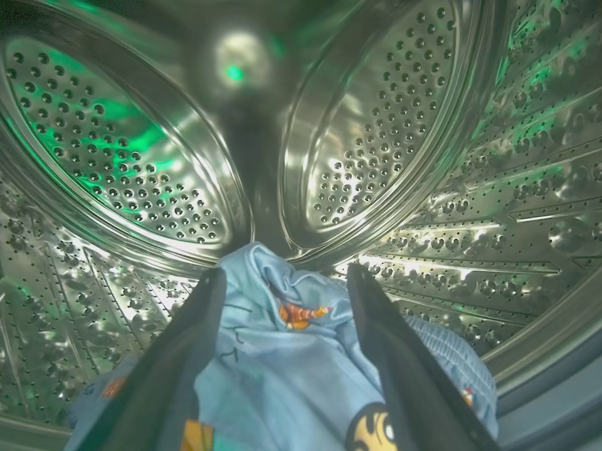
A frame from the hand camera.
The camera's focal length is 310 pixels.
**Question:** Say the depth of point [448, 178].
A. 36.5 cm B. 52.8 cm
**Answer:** A

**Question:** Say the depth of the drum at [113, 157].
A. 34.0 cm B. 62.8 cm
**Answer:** A

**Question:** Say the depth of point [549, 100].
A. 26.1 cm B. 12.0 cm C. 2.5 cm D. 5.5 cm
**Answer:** A

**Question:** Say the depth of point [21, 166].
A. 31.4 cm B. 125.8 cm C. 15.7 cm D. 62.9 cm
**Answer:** A

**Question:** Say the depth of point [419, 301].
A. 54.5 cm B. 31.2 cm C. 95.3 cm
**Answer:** B

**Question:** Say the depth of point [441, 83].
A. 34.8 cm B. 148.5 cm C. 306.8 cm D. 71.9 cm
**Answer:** A

